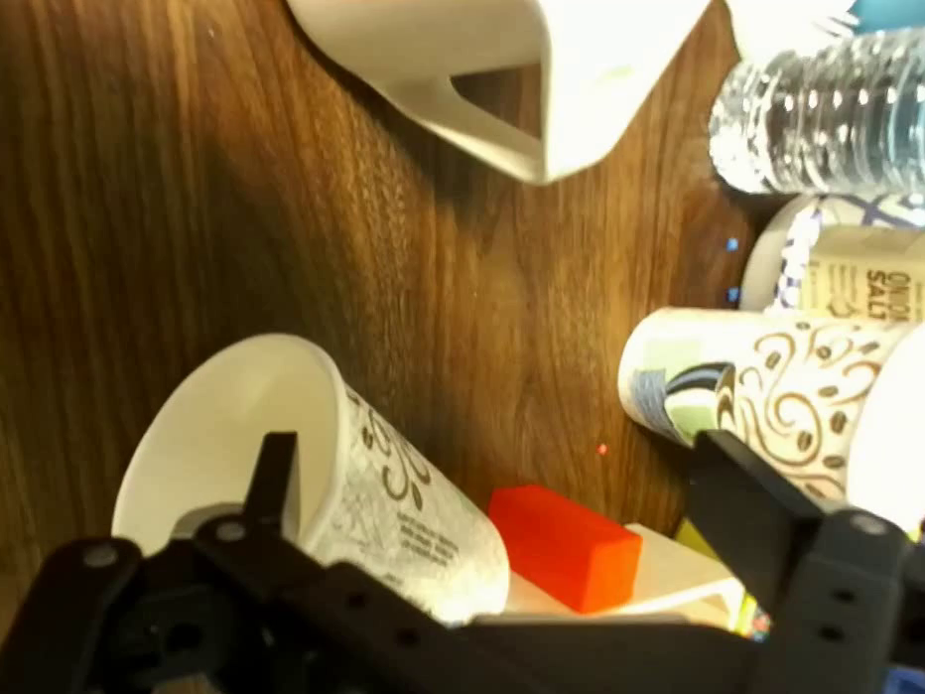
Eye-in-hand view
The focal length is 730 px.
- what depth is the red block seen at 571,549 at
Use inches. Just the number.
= 11.3
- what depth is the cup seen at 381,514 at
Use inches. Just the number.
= 7.3
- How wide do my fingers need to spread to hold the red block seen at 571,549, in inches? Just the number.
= 1.5
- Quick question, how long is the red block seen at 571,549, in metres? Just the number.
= 0.066
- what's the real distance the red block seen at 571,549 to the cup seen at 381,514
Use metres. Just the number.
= 0.132
